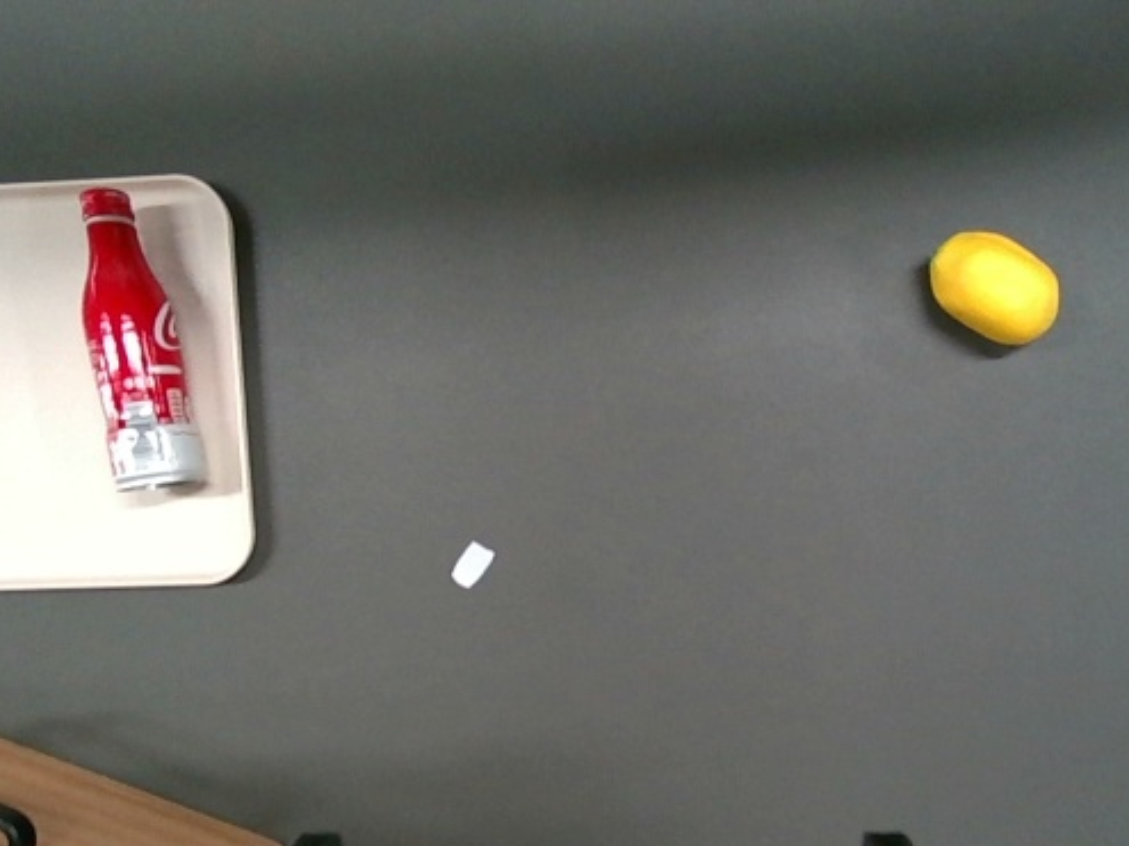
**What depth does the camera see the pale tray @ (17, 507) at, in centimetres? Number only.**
60.1

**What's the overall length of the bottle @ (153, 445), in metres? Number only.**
0.189

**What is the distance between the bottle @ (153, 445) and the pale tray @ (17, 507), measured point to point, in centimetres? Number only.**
13.3

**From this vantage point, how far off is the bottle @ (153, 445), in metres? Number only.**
0.557

